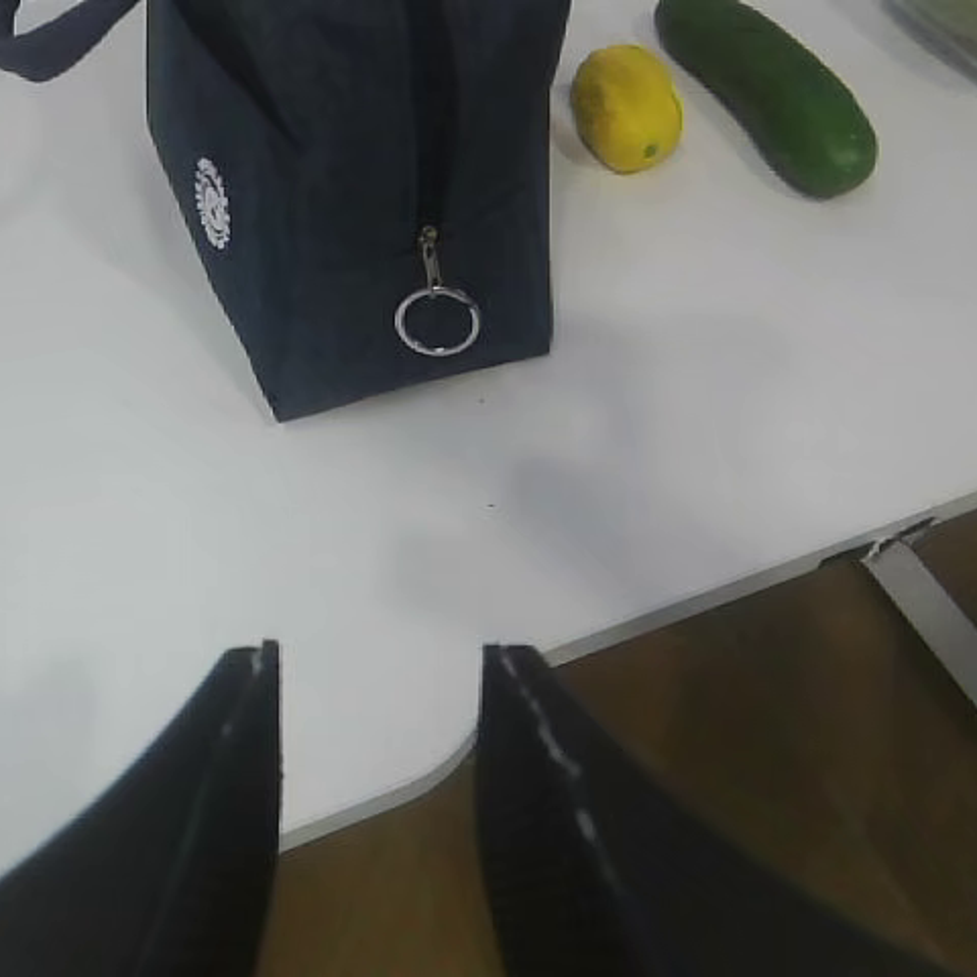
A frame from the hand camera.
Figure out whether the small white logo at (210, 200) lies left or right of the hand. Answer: Left
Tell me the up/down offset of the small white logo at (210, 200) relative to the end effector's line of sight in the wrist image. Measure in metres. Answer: Up 0.02 m
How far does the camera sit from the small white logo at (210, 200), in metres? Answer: 0.43 m
